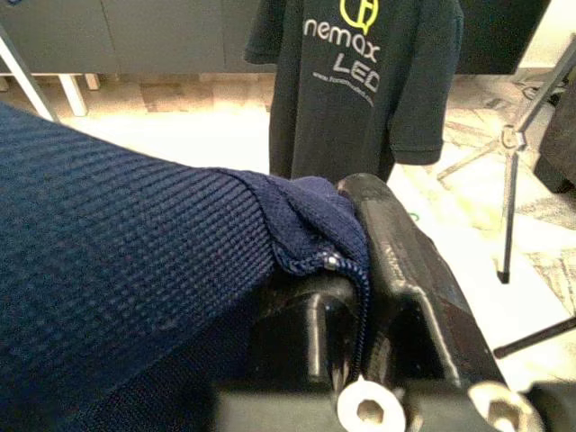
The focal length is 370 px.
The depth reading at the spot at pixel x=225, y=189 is 0.061 m.
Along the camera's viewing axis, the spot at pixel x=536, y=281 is 1.012 m out.
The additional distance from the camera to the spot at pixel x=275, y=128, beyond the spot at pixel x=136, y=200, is 0.794 m.
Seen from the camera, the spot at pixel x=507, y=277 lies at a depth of 0.994 m.
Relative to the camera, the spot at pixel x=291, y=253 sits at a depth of 0.061 m.
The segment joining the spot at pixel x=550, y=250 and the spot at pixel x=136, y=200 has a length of 1.344 m.
